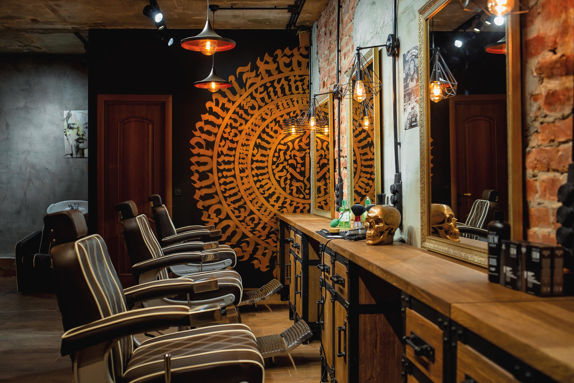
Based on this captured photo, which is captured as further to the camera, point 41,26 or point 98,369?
point 41,26

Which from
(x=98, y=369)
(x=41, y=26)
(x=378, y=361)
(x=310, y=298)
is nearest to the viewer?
(x=98, y=369)

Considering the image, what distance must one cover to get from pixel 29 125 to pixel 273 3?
4507 mm

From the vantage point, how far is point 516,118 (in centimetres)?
150

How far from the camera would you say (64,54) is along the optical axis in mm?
6793

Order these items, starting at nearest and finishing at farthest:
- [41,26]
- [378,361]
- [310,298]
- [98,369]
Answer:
[98,369], [378,361], [310,298], [41,26]

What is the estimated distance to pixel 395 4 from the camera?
2.62 metres

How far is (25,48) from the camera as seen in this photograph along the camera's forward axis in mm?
6430

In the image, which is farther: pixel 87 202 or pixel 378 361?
pixel 87 202

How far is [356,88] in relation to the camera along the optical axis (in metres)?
2.84

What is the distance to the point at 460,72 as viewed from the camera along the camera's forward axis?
1.89 meters

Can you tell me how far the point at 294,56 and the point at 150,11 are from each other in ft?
6.05

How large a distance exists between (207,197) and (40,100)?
3.48 m

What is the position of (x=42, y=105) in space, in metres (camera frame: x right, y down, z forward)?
(-3.83, -1.35, 6.80)

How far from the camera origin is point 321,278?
9.20ft

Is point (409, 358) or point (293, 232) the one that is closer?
point (409, 358)

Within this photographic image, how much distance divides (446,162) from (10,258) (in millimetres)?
6912

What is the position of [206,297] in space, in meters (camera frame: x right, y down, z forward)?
(-0.51, 0.67, 2.74)

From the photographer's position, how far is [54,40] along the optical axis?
6117 millimetres

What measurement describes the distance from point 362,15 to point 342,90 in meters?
0.78

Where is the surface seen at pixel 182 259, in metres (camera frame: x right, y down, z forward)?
(-0.66, 0.43, 2.75)

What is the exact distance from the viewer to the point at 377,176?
3.00m

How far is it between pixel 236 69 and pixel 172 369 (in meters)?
4.57
